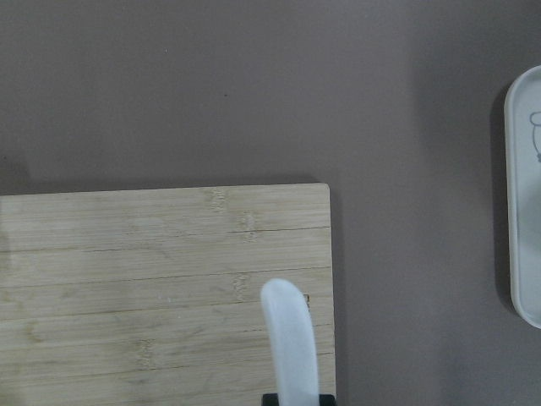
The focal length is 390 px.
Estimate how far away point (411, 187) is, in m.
0.321
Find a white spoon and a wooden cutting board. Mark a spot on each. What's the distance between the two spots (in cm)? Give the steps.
White spoon: at (288, 320), depth: about 15.2 cm
Wooden cutting board: at (130, 288), depth: about 28.3 cm
Offset across the image: about 10.9 cm
Depth offset = 28.3 - 15.2 = 13.1 cm
Distance = sqrt(offset across the image^2 + depth offset^2) = sqrt(10.9^2 + 13.1^2) = 17.0 cm
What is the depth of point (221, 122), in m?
0.299
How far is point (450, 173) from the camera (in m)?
0.325
